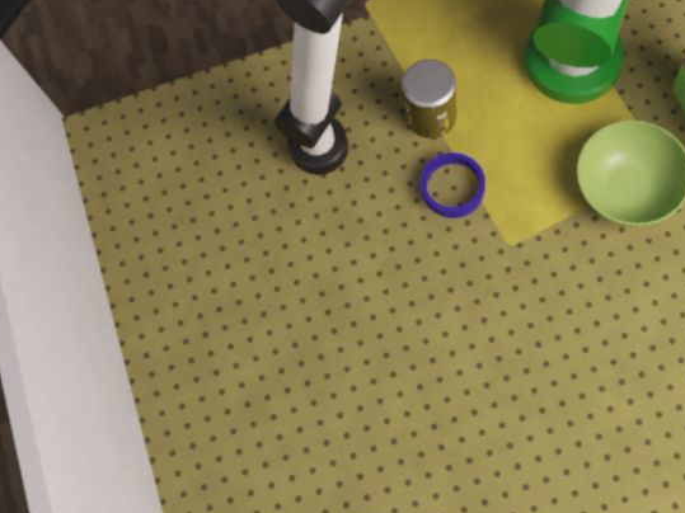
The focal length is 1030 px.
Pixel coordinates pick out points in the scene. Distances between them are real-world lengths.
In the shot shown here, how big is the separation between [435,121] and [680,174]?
34.9 centimetres

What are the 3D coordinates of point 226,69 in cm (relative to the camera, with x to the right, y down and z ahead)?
(-17.5, -28.5, 157.0)

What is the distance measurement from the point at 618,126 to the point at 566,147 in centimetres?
8.5

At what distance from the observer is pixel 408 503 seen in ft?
4.380

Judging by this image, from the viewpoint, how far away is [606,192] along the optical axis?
1.432m

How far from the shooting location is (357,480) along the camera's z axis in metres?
1.352

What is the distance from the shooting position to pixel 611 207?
1.422m

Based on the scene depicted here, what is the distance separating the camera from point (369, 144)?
4.933 feet

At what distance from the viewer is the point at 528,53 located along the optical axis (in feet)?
4.863

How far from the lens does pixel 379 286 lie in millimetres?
1433

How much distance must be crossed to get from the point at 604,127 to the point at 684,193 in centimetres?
14.2

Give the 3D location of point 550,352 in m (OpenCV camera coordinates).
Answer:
(0.281, 0.129, 1.375)

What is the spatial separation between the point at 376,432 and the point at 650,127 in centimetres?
56.4

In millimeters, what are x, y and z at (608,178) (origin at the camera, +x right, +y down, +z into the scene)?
(377, -111, 1439)

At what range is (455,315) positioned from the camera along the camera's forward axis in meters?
1.407

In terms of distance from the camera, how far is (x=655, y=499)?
1.299 metres
